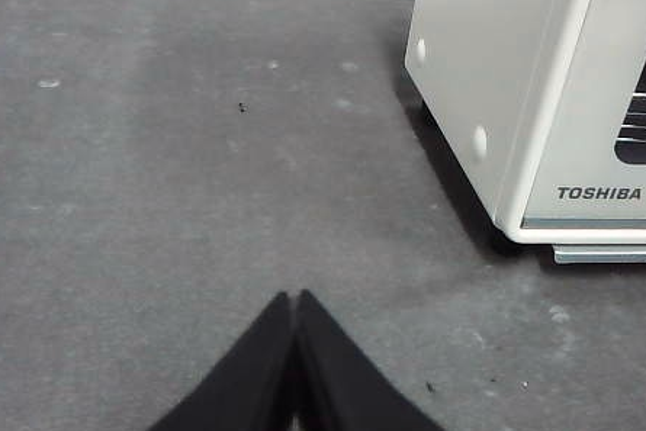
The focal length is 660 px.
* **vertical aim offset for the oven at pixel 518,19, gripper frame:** 0.8 inches up
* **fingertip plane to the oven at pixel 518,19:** 7.8 inches
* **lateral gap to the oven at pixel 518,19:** 4.0 inches right
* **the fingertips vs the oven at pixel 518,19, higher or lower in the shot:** lower
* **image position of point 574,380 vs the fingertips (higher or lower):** lower
